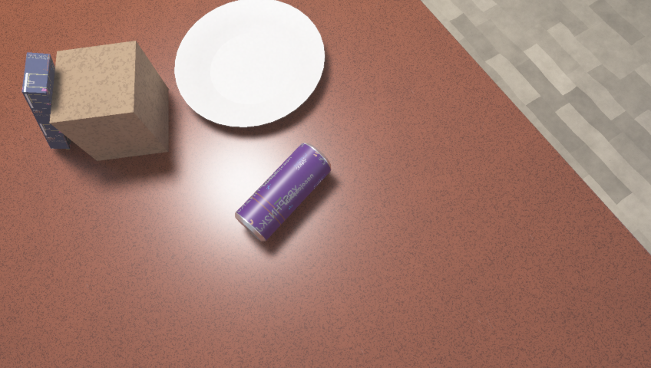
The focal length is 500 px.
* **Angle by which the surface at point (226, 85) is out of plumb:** 90 deg
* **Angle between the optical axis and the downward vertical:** 21 deg
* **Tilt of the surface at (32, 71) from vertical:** 70 deg
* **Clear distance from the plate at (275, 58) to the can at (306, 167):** 5.3 centimeters
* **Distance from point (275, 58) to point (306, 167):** 21.1 centimeters
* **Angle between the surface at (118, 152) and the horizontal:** 90 deg
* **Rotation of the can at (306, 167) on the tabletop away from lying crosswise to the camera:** 49 deg
